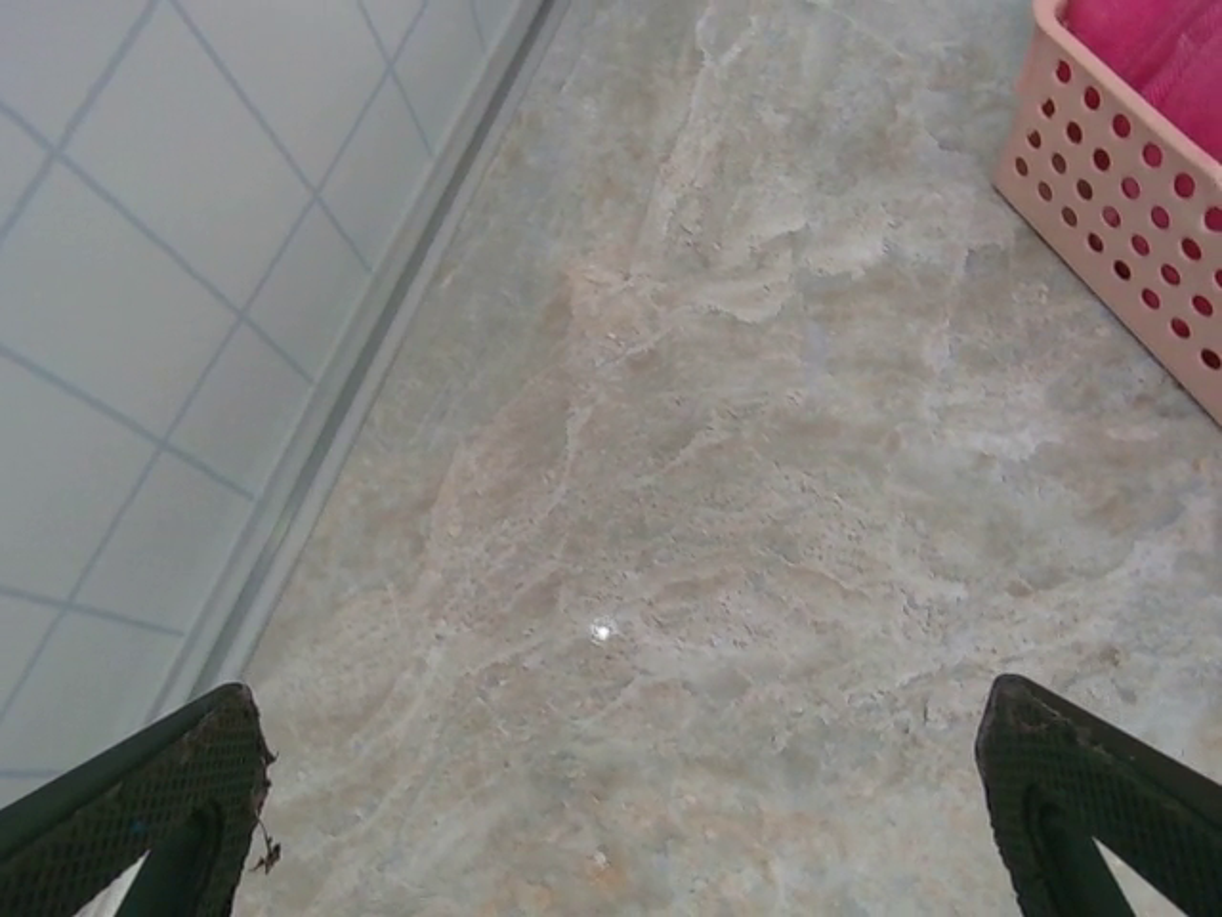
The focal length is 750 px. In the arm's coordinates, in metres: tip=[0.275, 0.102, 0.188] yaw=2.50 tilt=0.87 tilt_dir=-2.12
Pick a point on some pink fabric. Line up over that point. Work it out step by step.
Pink fabric: at (1159, 46)
Spot straight below the gripper: (685, 759)
Gap right in the picture ≈ 0.168 m
Gap up in the picture ≈ 0.211 m
Picture right, in the arm's axes = (cos(yaw), sin(yaw)) = (cos(2.50), sin(2.50)) = (-0.801, 0.598)
Picture up, in the arm's axes = (-sin(yaw), cos(yaw)) = (-0.598, -0.801)
Move = gap right * picture right + gap up * picture up = 0.168 * (-0.801, 0.598) + 0.211 * (-0.598, -0.801) = (-0.261, -0.069) m
New position = tip + move = (0.275, 0.102) + (-0.261, -0.069) = (0.014, 0.033) m
Length of the move = sqrt((-0.261)^2 + (-0.069)^2) = 0.270 m
Lined up before the move (within 0.02 m)? 0.270 >= 0.02, so no
